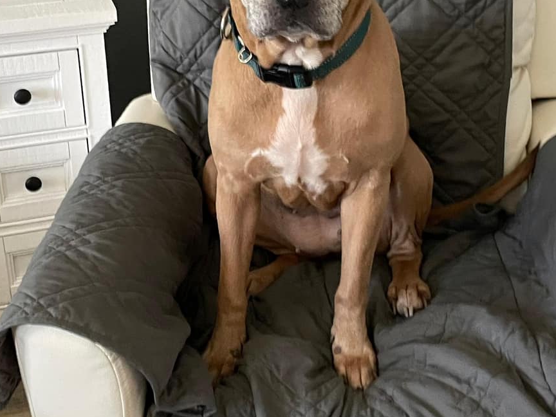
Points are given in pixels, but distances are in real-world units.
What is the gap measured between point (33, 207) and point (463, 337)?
856 mm

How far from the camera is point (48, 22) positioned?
5.20 feet

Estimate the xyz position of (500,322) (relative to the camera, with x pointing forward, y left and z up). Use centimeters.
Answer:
(135, -31, -16)

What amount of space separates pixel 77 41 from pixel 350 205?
1.97 feet

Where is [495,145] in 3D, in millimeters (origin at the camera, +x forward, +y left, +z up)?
(1659, -381, 113)

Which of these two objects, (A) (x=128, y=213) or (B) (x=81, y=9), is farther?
(B) (x=81, y=9)

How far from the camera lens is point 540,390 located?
1.25 meters

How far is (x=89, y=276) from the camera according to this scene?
120 centimetres

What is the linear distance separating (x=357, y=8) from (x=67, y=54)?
605mm

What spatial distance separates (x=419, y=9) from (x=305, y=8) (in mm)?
503

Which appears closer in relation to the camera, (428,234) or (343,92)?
(343,92)

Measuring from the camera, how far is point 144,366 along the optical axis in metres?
1.14

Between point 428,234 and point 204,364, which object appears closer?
point 204,364

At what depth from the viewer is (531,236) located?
1.52 meters

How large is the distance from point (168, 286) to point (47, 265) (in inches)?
7.7

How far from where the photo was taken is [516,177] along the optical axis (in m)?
1.62

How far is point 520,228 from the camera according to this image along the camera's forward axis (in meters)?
1.57

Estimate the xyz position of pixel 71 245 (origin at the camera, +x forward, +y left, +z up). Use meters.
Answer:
(1.26, 0.28, -0.05)

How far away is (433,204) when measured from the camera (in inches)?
66.5

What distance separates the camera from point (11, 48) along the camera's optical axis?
1604mm

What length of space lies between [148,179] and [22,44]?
1.25 feet
